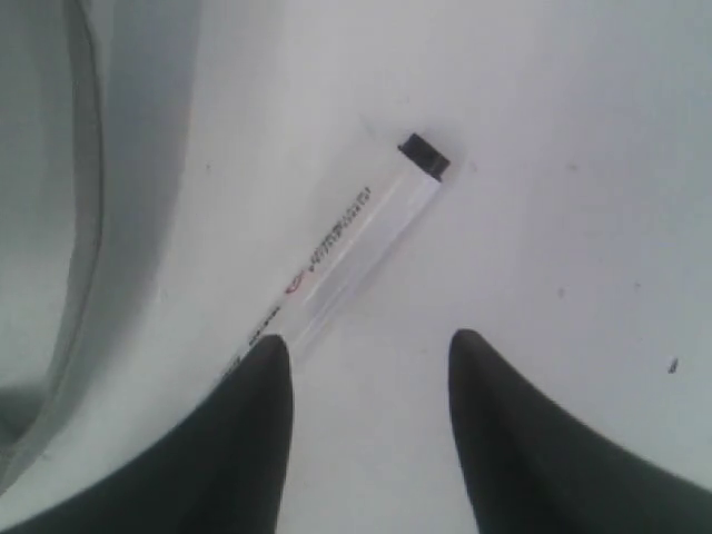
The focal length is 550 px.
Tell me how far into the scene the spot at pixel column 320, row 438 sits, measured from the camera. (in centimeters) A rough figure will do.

About 16 centimeters from the camera.

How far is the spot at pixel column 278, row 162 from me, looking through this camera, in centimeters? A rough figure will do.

Maybe 14 centimeters.

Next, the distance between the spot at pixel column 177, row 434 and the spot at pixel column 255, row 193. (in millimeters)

Straight line: 69 millimeters.

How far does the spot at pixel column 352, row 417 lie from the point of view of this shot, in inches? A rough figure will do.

Approximately 6 inches.

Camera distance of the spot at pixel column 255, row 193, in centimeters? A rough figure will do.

14 centimeters from the camera.

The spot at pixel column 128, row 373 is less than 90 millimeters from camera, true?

No

